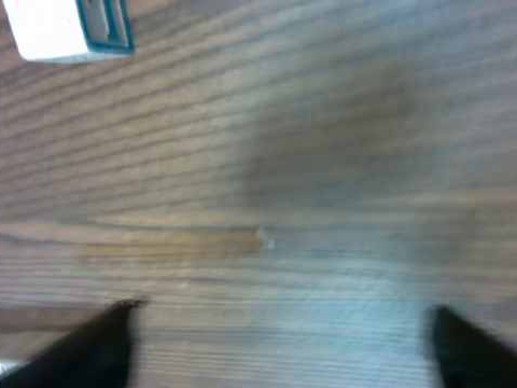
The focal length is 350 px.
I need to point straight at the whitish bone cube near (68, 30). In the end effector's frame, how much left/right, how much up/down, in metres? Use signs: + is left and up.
(0.083, 0.072)

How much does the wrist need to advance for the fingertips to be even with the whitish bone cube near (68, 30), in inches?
2.7

